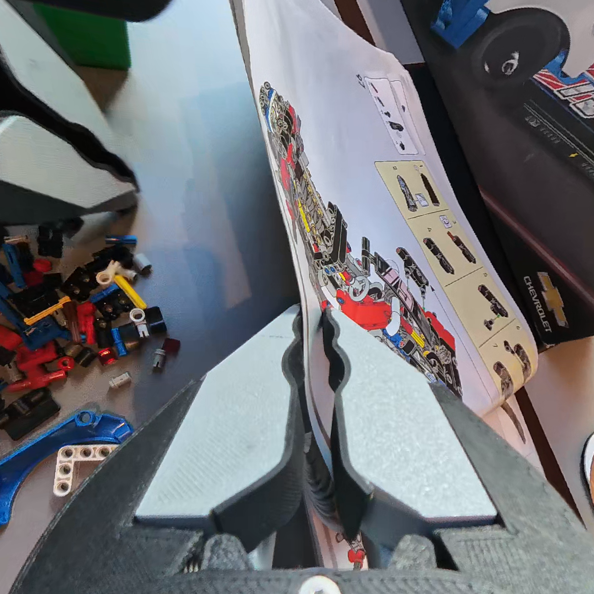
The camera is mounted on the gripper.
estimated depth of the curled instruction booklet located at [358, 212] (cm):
22.0
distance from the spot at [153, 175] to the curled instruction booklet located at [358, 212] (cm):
12.7
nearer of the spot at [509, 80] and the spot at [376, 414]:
spot at [376, 414]
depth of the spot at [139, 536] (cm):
5.7
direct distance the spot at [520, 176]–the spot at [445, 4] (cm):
14.3
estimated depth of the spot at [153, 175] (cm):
24.3
